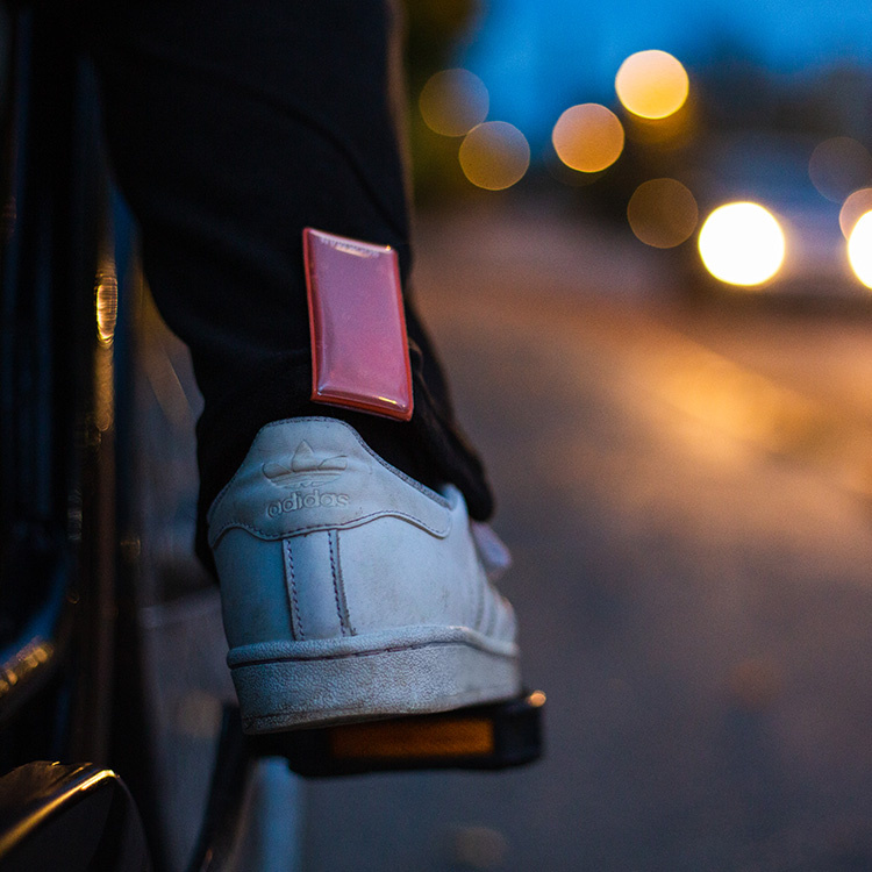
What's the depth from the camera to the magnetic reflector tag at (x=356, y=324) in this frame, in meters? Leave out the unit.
0.431

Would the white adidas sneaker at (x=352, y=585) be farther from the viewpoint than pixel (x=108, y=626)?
no

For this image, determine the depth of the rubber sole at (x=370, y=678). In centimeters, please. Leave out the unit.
39.9

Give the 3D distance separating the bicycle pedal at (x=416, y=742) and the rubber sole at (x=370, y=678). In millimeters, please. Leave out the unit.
65

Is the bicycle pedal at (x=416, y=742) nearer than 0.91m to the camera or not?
yes

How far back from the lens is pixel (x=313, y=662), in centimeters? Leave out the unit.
39.7

